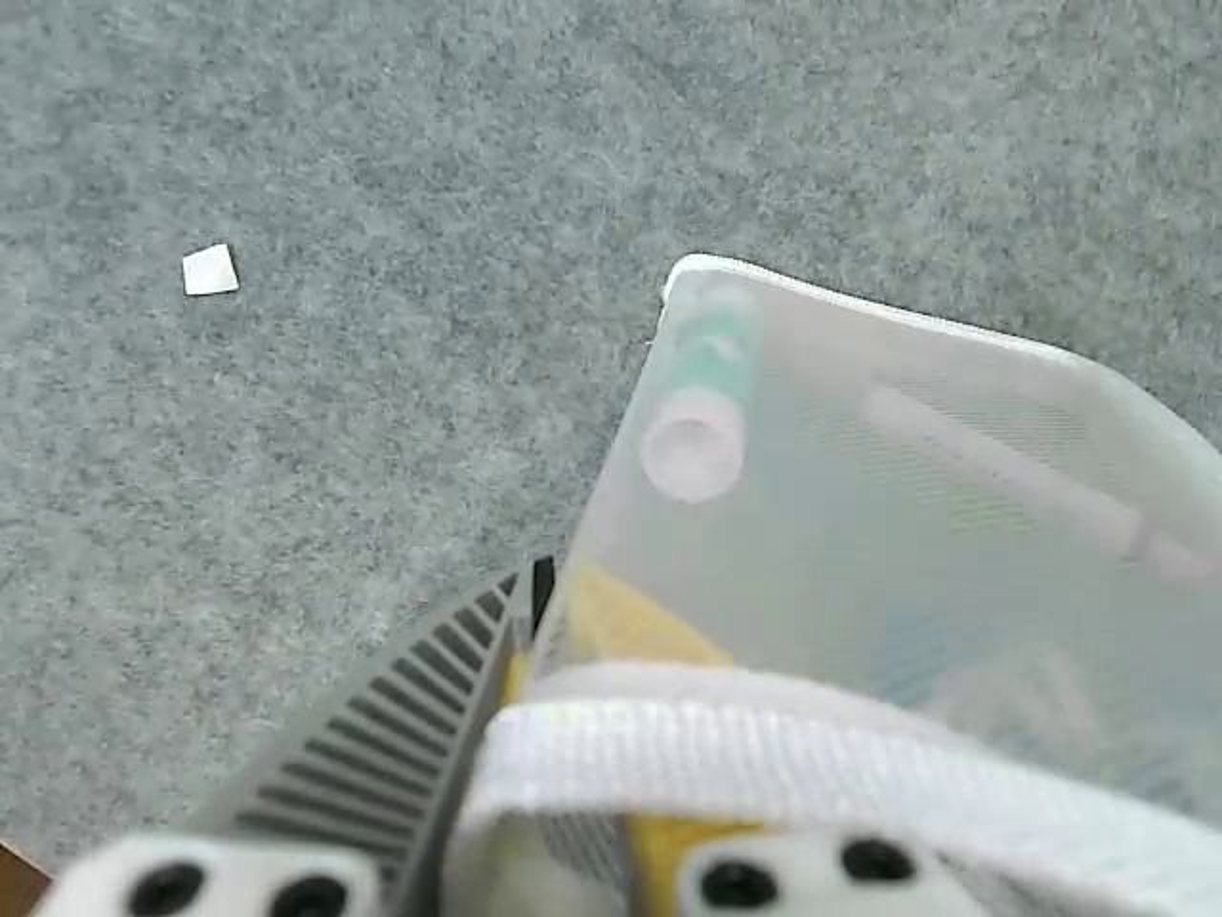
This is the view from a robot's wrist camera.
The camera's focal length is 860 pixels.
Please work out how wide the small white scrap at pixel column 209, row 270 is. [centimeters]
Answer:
1.5 centimeters
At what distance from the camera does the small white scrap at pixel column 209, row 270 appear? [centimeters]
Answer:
23.3 centimeters
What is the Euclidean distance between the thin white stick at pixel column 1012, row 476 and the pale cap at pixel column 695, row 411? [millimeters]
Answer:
72 millimeters
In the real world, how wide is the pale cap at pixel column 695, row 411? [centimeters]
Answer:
2.1 centimeters
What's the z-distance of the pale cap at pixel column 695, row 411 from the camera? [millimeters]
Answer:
178 millimeters
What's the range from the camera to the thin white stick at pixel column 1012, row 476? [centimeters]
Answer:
18.9 centimeters
